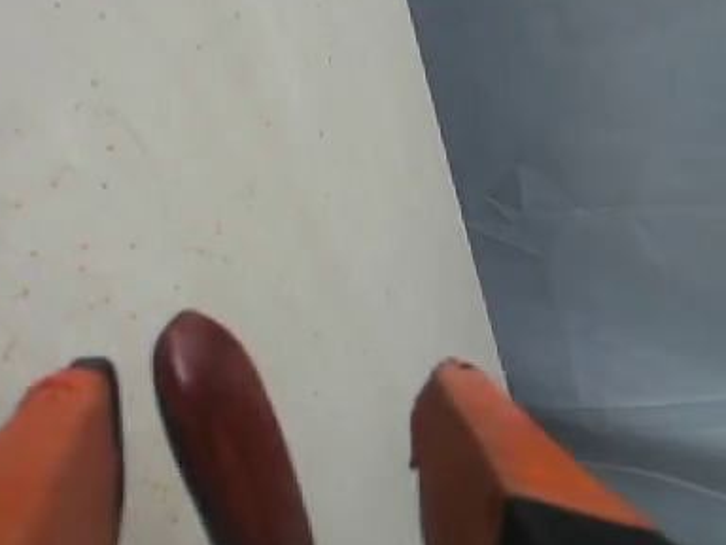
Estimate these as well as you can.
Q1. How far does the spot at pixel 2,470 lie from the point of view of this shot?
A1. The depth is 3.4 inches.

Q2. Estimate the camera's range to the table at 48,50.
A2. The depth is 6.5 inches.

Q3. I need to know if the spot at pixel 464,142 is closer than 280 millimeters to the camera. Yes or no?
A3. no

